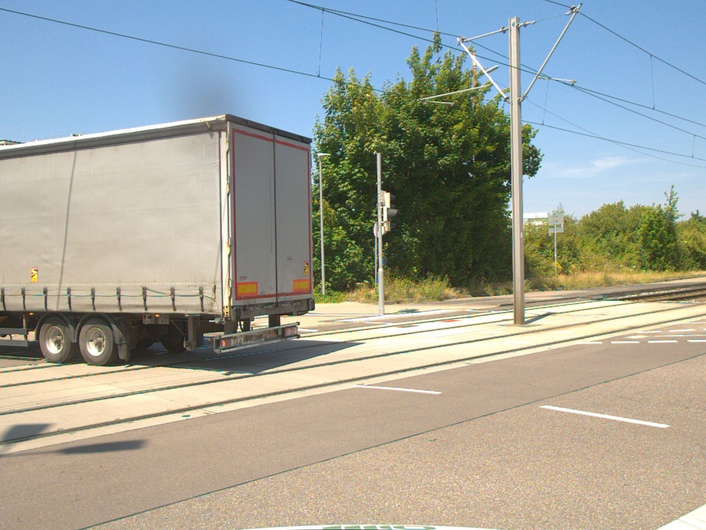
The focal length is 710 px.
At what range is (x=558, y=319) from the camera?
1874cm

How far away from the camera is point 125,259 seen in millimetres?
11530

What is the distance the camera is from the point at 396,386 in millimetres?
9476

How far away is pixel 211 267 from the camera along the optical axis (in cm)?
1072

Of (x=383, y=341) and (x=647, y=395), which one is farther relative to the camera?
(x=383, y=341)

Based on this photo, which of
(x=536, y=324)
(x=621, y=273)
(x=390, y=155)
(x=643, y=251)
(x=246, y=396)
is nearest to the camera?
(x=246, y=396)

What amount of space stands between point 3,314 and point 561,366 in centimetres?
1024

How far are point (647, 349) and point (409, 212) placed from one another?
737 inches

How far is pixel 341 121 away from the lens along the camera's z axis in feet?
95.8

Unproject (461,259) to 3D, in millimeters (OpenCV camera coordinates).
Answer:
(5126, -273, 33697)

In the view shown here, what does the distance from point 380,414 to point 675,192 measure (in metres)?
46.9

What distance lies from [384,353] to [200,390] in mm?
4232

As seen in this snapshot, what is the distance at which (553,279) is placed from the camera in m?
36.7

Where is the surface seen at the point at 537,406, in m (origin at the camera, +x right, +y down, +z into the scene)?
(1.98, 1.45, 7.69)

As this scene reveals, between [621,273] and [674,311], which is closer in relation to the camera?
[674,311]

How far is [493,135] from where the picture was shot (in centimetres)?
3249

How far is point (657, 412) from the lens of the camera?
7212mm

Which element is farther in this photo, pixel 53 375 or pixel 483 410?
pixel 53 375

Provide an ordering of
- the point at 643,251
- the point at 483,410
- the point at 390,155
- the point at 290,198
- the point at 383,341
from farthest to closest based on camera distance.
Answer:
the point at 643,251
the point at 390,155
the point at 383,341
the point at 290,198
the point at 483,410

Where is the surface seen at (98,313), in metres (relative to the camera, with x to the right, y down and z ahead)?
(-4.53, 0.82, 12.60)

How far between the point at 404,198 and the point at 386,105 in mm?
3798

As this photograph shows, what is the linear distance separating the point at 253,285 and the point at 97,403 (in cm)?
277

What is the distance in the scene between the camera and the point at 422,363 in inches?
457
